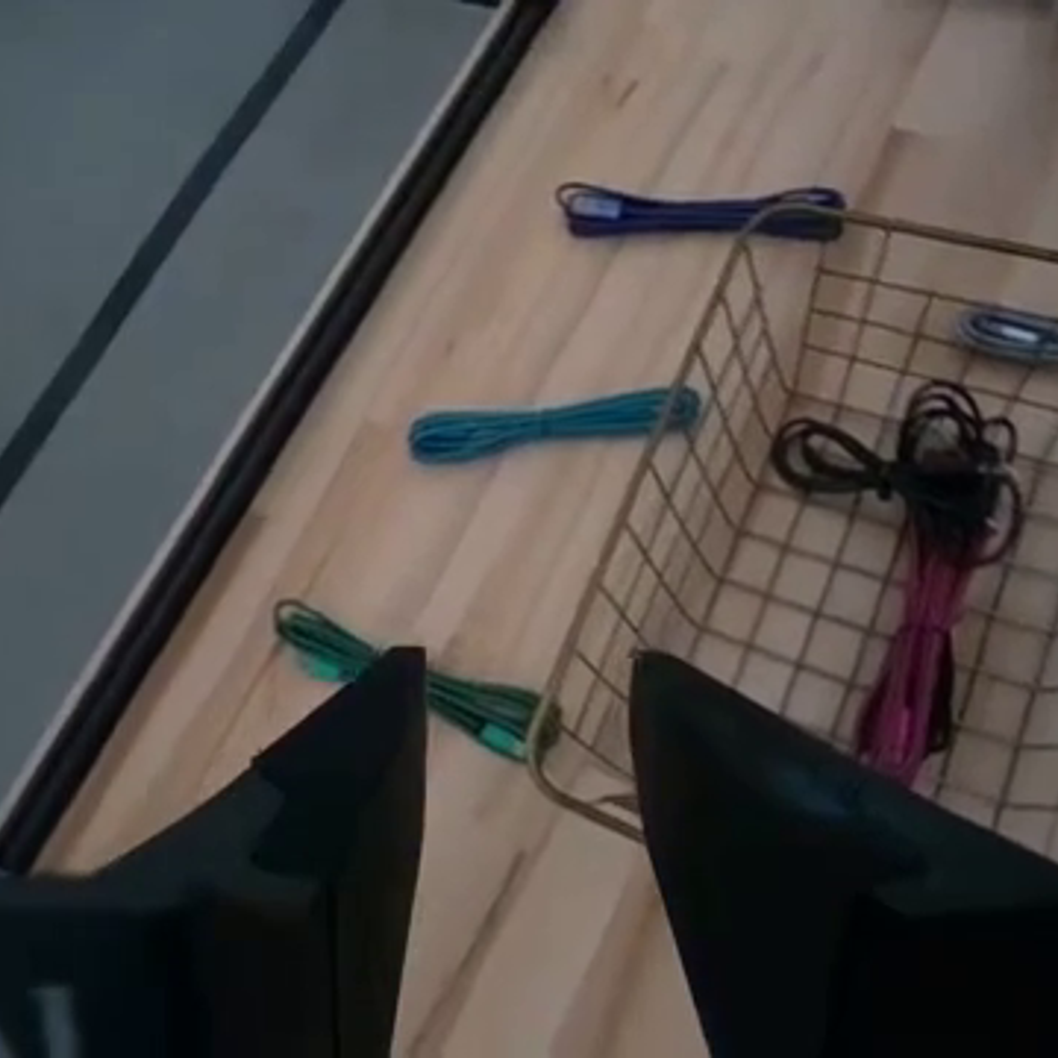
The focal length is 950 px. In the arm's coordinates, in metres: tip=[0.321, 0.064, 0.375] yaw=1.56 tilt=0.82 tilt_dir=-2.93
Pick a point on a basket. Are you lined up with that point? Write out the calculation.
Basket: at (747, 574)
Where the gripper would land if it went straight down: (667, 922)
Offset right in the picture: about 0.057 m
Offset up in the picture: about 0.168 m
Picture right, in the arm's axes = (cos(yaw), sin(yaw)) = (cos(1.56), sin(1.56)) = (0.011, 1.000)
Picture up, in the arm's axes = (-sin(yaw), cos(yaw)) = (-1.000, 0.011)
Move = offset right * picture right + offset up * picture up = 0.057 * (0.011, 1.000) + 0.168 * (-1.000, 0.011) = (-0.167, 0.059) m
Goal = tip + move = (0.321, 0.064) + (-0.167, 0.059) = (0.154, 0.123) m
Distance to move = sqrt((-0.167)^2 + 0.059^2) = 0.177 m
Lined up (within 0.02 m)? 0.177 >= 0.02, so no
